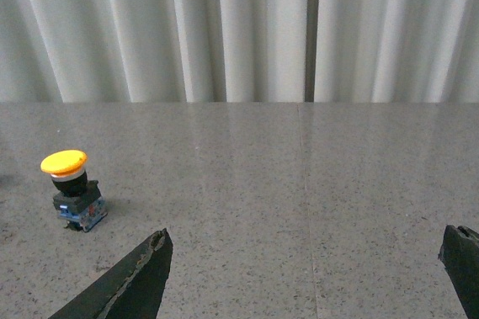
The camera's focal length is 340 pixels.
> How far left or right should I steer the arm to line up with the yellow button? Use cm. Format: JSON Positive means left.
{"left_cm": 20.1}
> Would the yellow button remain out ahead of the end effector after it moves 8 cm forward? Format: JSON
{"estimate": true}
